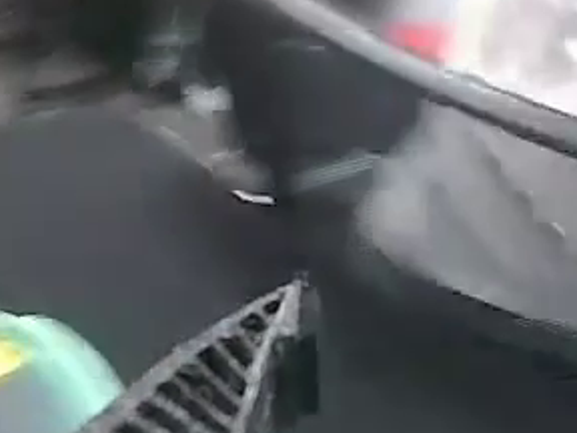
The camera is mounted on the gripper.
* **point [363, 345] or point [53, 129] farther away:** Point [53, 129]
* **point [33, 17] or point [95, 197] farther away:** Point [33, 17]
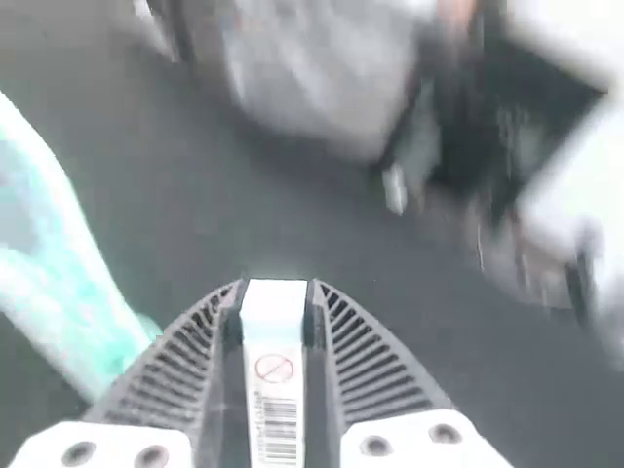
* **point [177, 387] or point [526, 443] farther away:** Point [526, 443]
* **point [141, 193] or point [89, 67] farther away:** Point [89, 67]
